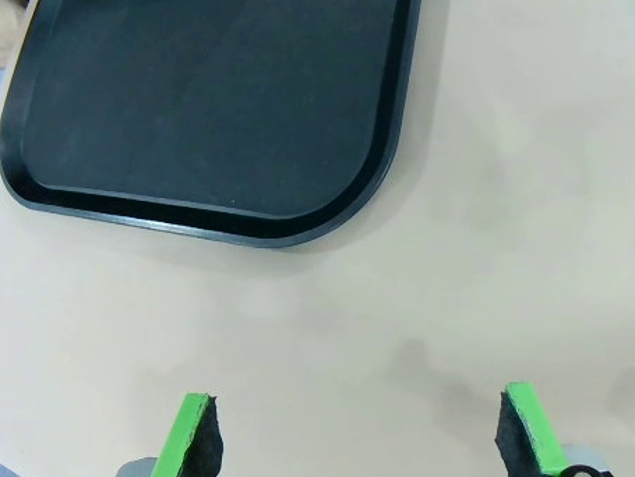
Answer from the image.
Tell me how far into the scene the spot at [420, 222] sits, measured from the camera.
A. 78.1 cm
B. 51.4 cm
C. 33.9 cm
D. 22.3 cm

D

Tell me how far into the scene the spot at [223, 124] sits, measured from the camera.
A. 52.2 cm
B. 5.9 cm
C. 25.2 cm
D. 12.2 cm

C

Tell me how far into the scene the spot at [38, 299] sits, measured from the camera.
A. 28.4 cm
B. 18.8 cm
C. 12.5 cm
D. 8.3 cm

A

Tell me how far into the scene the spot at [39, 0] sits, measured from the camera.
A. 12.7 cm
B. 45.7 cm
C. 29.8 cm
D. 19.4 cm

C

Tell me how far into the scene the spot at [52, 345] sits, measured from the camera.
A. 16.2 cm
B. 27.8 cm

B

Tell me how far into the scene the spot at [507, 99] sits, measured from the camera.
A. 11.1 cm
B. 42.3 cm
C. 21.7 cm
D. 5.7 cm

C

